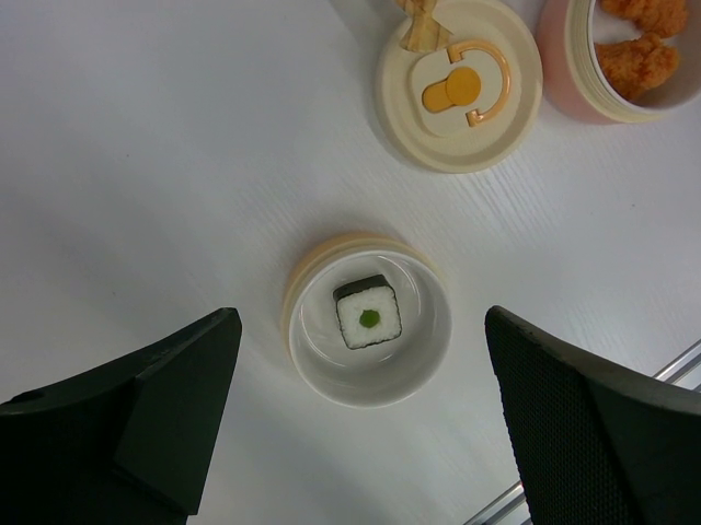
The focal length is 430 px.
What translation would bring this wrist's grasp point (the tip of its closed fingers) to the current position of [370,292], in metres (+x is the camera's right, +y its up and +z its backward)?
(0.009, -0.001, -0.139)

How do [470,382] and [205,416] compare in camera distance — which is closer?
[205,416]

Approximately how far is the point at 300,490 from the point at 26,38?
0.371m

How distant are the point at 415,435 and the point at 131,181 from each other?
294mm

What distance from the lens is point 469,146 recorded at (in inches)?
11.84

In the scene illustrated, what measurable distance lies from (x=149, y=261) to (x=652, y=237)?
400mm

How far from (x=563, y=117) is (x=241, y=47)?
237 mm

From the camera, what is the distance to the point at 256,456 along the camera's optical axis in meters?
0.340

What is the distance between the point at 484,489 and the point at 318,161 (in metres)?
0.327

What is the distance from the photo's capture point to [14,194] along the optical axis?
0.880 ft

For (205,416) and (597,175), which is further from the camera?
(597,175)

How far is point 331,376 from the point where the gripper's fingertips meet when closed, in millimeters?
164

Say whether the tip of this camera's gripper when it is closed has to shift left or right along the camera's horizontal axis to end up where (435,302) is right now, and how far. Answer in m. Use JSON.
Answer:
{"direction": "right", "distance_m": 0.053}

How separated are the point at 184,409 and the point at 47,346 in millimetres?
254

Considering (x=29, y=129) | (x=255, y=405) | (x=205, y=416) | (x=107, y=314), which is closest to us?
(x=205, y=416)

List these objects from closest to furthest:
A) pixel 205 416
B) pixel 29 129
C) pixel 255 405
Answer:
1. pixel 205 416
2. pixel 29 129
3. pixel 255 405

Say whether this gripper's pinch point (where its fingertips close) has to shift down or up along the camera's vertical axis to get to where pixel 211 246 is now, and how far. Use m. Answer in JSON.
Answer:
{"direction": "up", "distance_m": 0.031}

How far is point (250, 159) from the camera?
28.9cm

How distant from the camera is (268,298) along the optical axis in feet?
1.025

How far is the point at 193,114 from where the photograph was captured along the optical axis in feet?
0.907

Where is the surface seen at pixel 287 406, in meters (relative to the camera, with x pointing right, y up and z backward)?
(-0.054, -0.112, -0.335)

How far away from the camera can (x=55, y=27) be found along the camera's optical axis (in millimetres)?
253

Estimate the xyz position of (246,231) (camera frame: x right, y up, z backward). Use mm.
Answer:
(-76, 22, -299)

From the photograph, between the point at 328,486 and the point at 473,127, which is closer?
the point at 473,127

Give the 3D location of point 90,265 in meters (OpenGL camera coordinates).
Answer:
(-0.179, -0.001, -0.286)

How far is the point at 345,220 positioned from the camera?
1.016 feet

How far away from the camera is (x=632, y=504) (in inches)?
2.76
